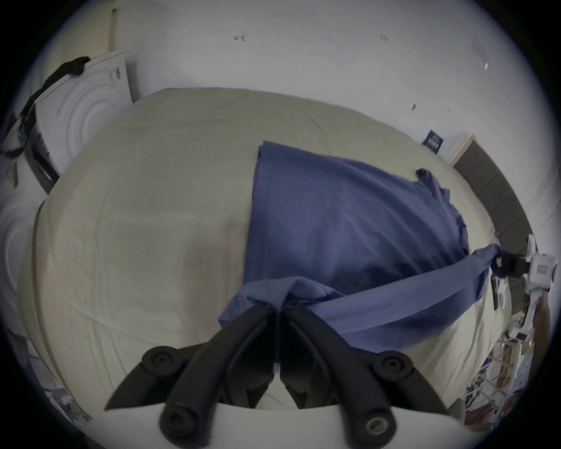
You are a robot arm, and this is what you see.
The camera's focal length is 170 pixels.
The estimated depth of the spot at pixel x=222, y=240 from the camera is 18.9 centimetres.
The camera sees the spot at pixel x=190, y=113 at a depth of 35.3 centimetres.
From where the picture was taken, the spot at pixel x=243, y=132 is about 31.9 centimetres away.
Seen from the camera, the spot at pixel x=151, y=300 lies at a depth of 13.5 centimetres.
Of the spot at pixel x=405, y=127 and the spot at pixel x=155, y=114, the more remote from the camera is the spot at pixel x=405, y=127.
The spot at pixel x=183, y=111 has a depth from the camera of 35.9 centimetres.
